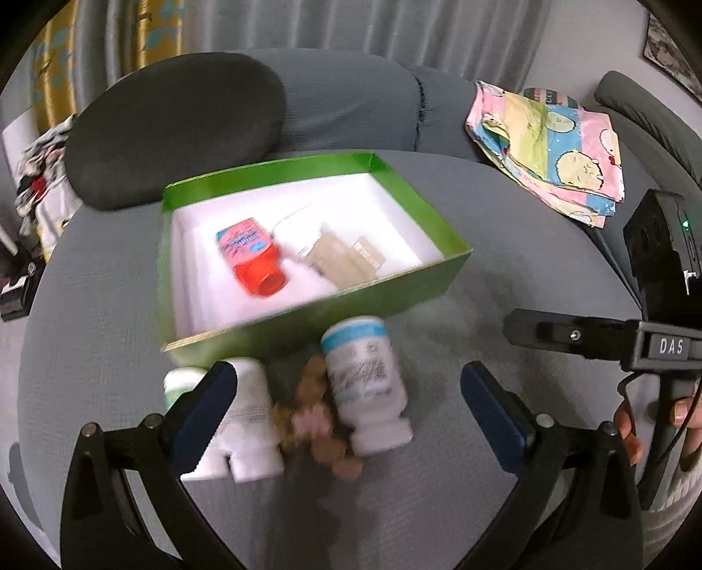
If you stuck a marker halfway between the blue-labelled white bottle at [366, 385] and the red bottle at [251, 259], which side of the marker would the blue-labelled white bottle at [366, 385] be on, right or left?
right
If this picture were projected onto a translucent screen, which side would the folded patterned cloth at [549, 145] be on for someone watching from behind it: right or left?
left
